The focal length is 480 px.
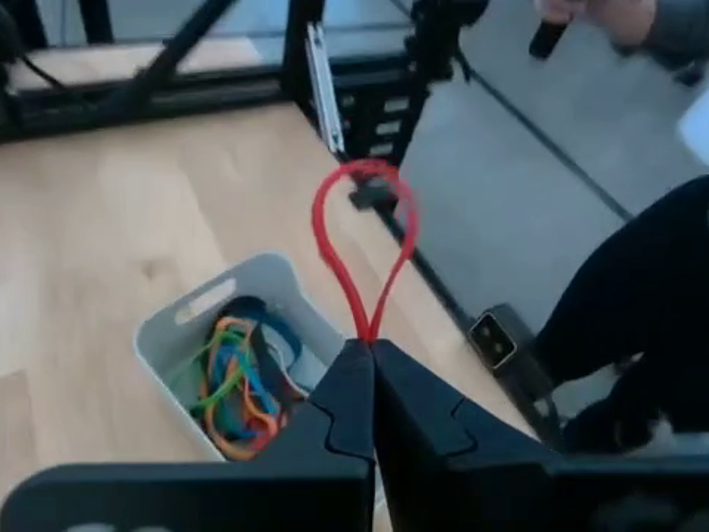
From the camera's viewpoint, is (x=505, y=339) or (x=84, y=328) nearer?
(x=84, y=328)

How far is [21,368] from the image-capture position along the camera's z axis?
0.354 metres

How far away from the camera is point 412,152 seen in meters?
2.029

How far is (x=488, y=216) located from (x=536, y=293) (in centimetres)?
36.3

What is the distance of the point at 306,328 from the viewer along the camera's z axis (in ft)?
1.350

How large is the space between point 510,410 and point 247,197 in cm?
34.0

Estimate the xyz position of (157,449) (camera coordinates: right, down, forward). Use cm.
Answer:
(-14.7, 13.7, 34.3)

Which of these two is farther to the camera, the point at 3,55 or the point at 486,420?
the point at 3,55

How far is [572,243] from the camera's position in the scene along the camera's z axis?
6.209 feet

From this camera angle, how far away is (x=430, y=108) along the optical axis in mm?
2273

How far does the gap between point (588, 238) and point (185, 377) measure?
187.9cm

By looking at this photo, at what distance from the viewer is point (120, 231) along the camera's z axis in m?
0.457

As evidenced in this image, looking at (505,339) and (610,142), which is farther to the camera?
(610,142)

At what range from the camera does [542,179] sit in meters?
2.113

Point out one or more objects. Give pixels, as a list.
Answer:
- red rubber band (364, 334)

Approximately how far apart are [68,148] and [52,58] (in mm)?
177

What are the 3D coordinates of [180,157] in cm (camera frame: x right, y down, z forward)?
(-20.1, -12.6, 54.0)

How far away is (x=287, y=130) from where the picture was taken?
2.011ft
